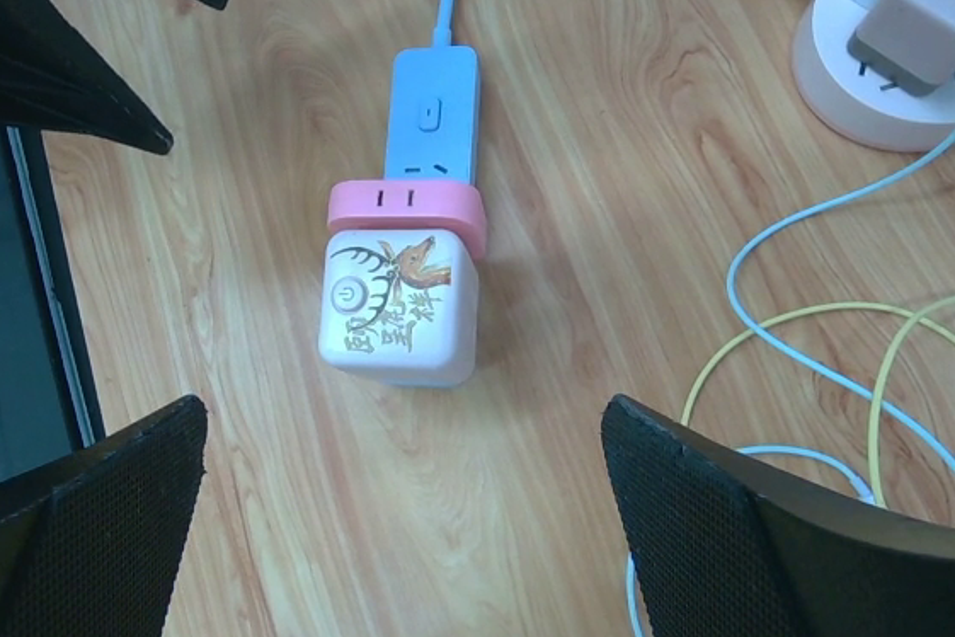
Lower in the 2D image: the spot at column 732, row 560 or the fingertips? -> The spot at column 732, row 560.
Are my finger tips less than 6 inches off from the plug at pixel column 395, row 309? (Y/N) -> Y.
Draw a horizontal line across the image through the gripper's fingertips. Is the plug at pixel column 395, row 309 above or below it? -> Above.
